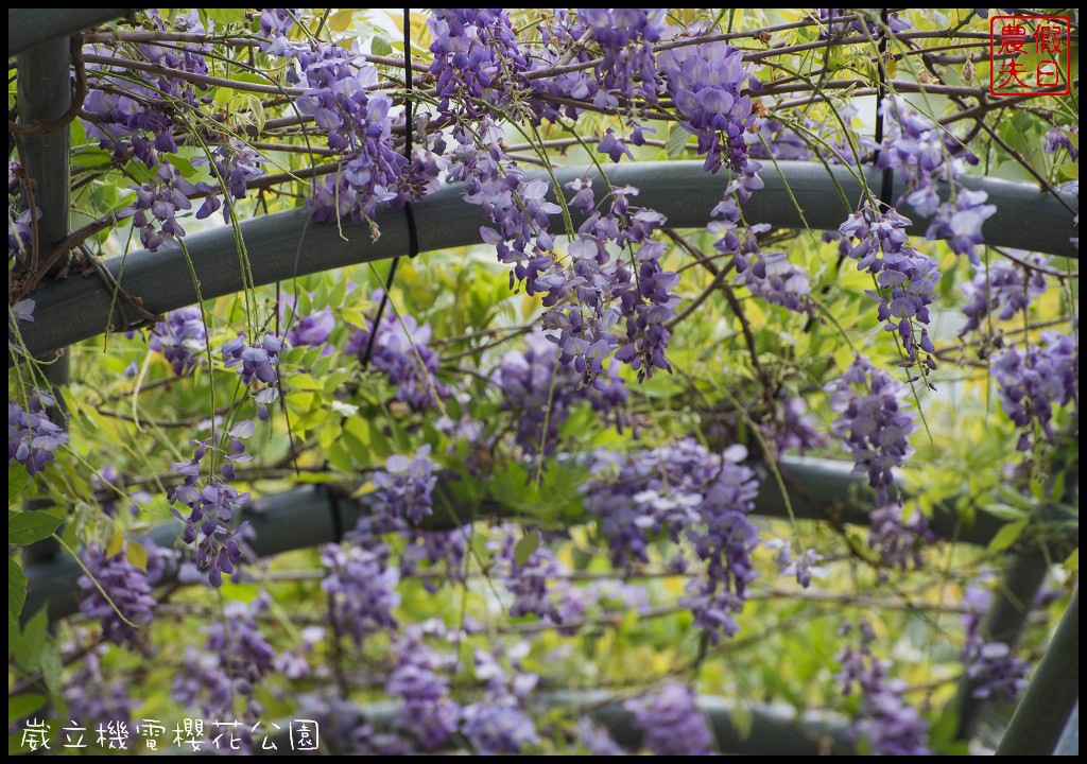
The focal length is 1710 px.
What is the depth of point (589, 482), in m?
2.829
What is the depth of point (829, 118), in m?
2.362
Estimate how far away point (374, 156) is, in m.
1.983
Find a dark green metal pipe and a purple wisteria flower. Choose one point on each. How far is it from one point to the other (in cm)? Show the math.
Dark green metal pipe: pixel (458, 223), depth ≈ 221.6 cm
Purple wisteria flower: pixel (349, 126), depth ≈ 196.1 cm
Offset across the image ≈ 14.2 cm
Depth offset = 221.6 − 196.1 = 25.5 cm
Straight-line distance = √(offset across the image² + depth offset²) = √(14.2² + 25.5²) = 29.2 cm
